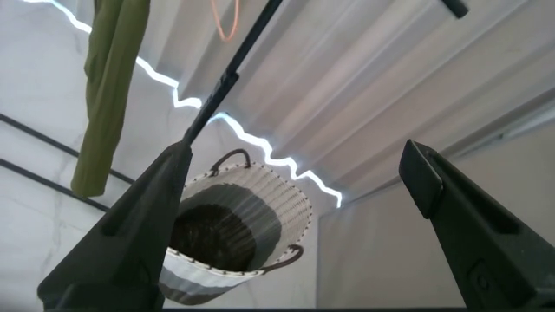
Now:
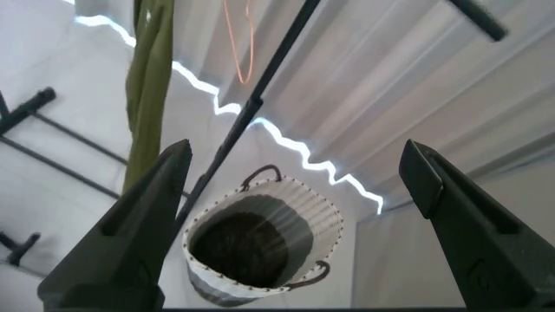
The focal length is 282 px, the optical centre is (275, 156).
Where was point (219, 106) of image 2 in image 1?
[179, 99]
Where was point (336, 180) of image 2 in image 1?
[297, 176]
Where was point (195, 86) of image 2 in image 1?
[153, 77]
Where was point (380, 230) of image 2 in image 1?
[341, 224]
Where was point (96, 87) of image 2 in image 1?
[38, 70]
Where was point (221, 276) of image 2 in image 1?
[193, 261]
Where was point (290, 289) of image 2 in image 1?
[264, 272]
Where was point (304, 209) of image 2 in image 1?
[272, 198]
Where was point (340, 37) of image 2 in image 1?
[304, 32]
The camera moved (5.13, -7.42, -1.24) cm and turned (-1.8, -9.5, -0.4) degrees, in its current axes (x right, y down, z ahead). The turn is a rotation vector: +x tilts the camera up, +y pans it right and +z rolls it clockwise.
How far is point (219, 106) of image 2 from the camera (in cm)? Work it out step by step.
In image 1: (179, 99)
Lens distortion: small
Without the rotation = (179, 99) rotated by (1.8, 9.5, 0.4) degrees = (229, 92)
Shift in y = 92 - 106 = -14 px
Pixels from centre = 92 - 156 = -64 px
Depth = (focal length · move down - pixels from centre · move ahead) / shift = (282 · (-7.42) - (-64) · (-1.24)) / (-14) = (-2092.44 - 79.36) / (-14) = -2171.8 / (-14) = 155.1 cm
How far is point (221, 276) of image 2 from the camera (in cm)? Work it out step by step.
In image 1: (193, 261)
Lens distortion: small
Without the rotation = (193, 261) rotated by (1.8, 9.5, 0.4) degrees = (242, 247)
Shift in y = 247 - 276 = -29 px
Pixels from centre = 247 - 156 = 91 px
Depth = (focal length · move down - pixels from centre · move ahead) / shift = (282 · (-7.42) - 91 · (-1.24)) / (-29) = (-2092.44 - (-112.84)) / (-29) = -1979.6 / (-29) = 68.3 cm
